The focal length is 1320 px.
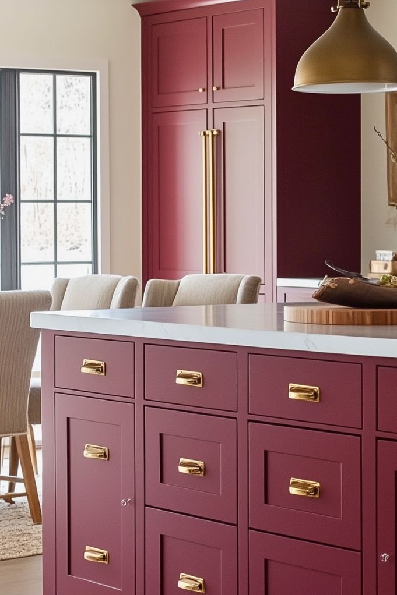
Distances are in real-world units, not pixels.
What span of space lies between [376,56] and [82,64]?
407cm

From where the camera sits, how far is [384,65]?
3652mm

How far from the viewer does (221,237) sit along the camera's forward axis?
282 inches

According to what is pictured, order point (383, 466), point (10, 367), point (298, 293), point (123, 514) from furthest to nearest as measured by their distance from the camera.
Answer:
1. point (298, 293)
2. point (10, 367)
3. point (123, 514)
4. point (383, 466)

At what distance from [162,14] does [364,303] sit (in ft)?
14.9

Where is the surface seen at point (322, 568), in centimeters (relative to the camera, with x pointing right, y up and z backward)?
(28, -60, -295)

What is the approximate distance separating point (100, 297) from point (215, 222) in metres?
1.76

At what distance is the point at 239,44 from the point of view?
6985 mm

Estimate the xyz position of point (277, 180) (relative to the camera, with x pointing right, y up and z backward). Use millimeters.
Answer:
(408, 609, -6809)

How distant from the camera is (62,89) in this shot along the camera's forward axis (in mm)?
7533

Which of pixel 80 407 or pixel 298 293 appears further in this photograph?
pixel 298 293

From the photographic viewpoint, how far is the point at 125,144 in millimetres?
7691

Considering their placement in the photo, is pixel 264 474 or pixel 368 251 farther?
pixel 368 251

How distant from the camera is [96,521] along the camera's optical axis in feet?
11.7

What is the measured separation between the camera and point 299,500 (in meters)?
3.00

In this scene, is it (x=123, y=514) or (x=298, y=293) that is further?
(x=298, y=293)

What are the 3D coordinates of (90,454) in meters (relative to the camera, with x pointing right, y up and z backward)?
(-0.29, -0.42, -3.57)

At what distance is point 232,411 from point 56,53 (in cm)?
465

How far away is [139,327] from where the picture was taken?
3.37 meters

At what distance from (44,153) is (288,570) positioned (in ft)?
15.8

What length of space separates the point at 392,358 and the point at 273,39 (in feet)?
14.0

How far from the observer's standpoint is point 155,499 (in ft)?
11.1

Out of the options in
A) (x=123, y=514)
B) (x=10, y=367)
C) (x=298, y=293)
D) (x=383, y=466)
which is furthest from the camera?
(x=298, y=293)
